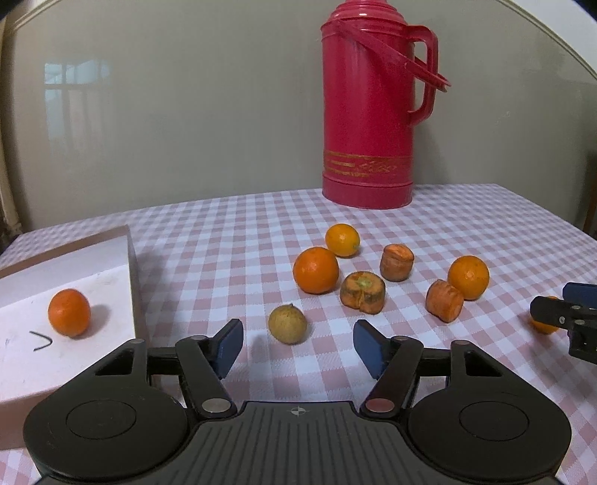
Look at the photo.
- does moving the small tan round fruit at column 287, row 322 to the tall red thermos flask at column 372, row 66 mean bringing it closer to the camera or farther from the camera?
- farther
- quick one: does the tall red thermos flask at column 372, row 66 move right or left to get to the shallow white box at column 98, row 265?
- left
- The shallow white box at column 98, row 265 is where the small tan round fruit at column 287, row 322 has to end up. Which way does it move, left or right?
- left
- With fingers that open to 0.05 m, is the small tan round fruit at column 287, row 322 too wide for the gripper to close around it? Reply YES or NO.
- NO
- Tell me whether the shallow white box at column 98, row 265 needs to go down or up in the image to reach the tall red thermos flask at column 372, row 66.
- up
